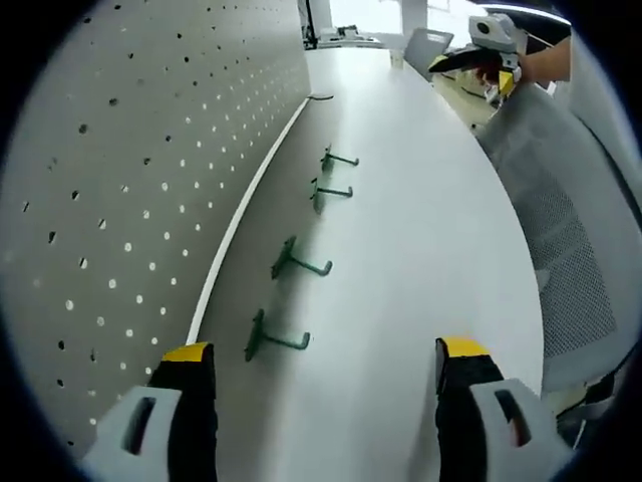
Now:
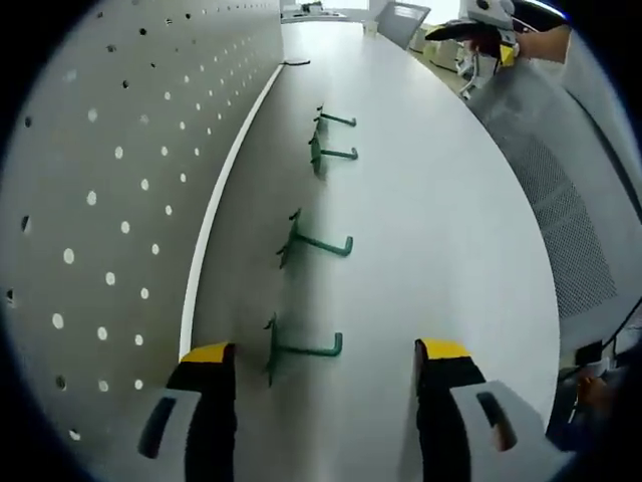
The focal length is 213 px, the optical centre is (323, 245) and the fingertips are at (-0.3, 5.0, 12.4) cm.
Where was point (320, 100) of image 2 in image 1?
[330, 141]
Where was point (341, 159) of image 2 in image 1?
[337, 196]
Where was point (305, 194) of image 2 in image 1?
[302, 224]
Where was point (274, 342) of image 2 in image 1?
[259, 331]
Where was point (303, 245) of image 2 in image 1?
[293, 264]
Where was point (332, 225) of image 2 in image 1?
[319, 251]
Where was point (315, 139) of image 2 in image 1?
[317, 178]
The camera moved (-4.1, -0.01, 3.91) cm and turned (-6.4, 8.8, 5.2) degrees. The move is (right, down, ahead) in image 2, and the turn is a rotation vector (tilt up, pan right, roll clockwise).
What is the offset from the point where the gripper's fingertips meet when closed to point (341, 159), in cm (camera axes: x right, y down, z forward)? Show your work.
Same point in image 1: (337, 196)
Lens distortion: small
Corrected for the turn = (337, 196) rotated by (6.4, -8.8, -5.2) degrees = (298, 170)
Disparity in x = 298 - 341 = -43 px
Pixels from centre = 298 - 323 = -25 px
Depth = (focal length * move right - pixels from centre * move ahead) / disparity = (213 * (-4.1) - (-25) * 3.91) / (-43) = (-873.3 - (-97.75)) / (-43) = -775.55 / (-43) = 18.0 cm
Right of the camera: about 1.6 cm
Down from the camera: about -7.7 cm
From the fingertips = (right, down, depth) - fingertips = (1.6, -7.7, 18.0) - (-0.3, 5.0, 12.4) = (1.9, -12.7, 5.6) cm
Between the fingers? no
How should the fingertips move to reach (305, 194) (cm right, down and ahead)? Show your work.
Same point in image 1: (302, 224)
Lens distortion: small
Corrected for the turn = (302, 224) rotated by (6.4, -8.8, -5.2) degrees = (264, 202)
Disparity in x = 264 - 305 = -41 px
Pixels from centre = 264 - 323 = -59 px
Depth = (focal length * move right - pixels from centre * move ahead) / disparity = (213 * (-4.1) - (-59) * 3.91) / (-41) = (-873.3 - (-230.69)) / (-41) = -642.61 / (-41) = 15.7 cm
Right of the camera = (x - centre x) * depth / focal length = (305 - 323) * 15.7 / 213 = -1.3 cm
Down from the camera = (y - centre y) * depth / focal length = (194 - 245) * 15.7 / 213 = -3.8 cm
From the fingertips = (right, down, depth) - fingertips = (-1.3, -3.8, 15.7) - (-0.3, 5.0, 12.4) = (-1.0, -8.8, 3.3) cm
Between the fingers? no
